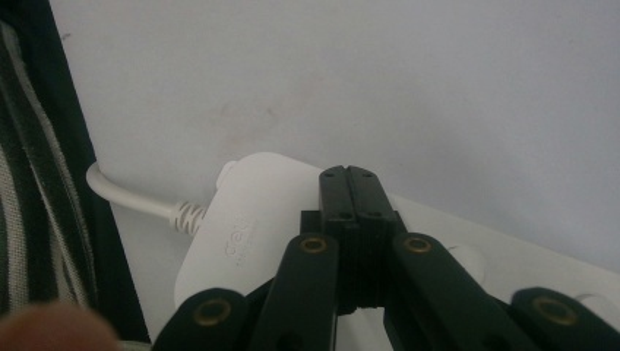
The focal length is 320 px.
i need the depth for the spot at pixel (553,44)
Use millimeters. ~166 mm
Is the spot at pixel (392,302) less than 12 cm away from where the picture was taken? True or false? True
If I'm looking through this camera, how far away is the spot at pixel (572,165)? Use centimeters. ~14.7 cm
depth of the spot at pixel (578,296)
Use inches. ~4.0 in
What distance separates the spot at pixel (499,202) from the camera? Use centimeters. ~14.3 cm
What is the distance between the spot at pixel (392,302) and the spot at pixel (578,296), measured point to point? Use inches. ~3.0 in
